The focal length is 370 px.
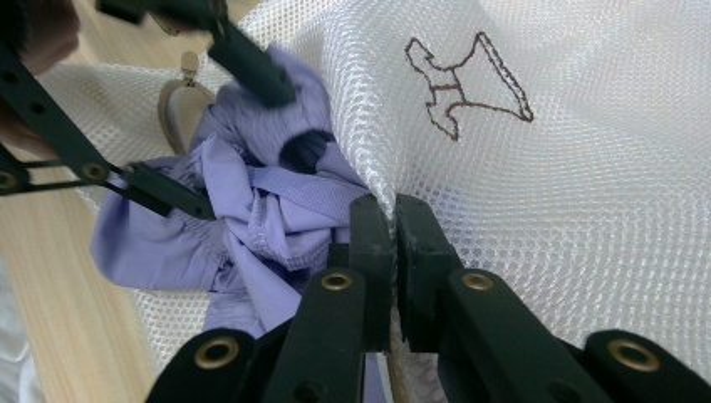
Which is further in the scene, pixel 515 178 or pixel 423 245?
pixel 515 178

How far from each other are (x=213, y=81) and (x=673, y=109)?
279mm

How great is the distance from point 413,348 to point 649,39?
26.1 centimetres

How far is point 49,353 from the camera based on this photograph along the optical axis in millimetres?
213

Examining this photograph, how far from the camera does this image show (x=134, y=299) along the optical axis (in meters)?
0.21

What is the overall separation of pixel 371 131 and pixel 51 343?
23.7 centimetres

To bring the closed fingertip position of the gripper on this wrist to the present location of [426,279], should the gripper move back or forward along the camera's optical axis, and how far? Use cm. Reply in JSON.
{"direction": "back", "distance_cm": 3.7}

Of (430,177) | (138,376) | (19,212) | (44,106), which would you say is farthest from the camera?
(19,212)

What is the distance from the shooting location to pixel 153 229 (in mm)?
175

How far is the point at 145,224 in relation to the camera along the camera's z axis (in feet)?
0.56

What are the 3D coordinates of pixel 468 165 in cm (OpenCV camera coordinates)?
(5.3, -1.7, 17.1)

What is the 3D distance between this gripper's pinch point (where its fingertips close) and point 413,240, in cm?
3.4

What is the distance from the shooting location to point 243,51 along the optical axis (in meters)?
0.13

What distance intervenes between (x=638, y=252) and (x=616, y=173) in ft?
0.16

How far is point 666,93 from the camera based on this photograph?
212mm

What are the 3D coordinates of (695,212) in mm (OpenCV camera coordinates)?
(154, 5, 164)

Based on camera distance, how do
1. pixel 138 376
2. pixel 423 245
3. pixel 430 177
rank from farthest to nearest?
pixel 138 376 > pixel 430 177 > pixel 423 245

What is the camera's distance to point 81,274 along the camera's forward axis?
0.23 meters

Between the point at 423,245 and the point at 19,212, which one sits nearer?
the point at 423,245

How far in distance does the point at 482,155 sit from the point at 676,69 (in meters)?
0.15

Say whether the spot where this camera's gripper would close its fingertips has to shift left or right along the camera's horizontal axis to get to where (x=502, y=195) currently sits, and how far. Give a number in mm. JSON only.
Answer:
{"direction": "right", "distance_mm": 57}

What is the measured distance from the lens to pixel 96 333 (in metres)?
0.21

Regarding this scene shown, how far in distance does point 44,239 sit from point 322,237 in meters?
0.22

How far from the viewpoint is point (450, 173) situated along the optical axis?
6.42 inches

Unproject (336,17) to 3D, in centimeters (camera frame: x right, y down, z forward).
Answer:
(-0.8, -8.1, 16.1)

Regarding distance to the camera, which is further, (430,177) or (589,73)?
(589,73)

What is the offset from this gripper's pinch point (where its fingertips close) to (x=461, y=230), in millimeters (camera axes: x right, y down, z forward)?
(32, 5, 25)
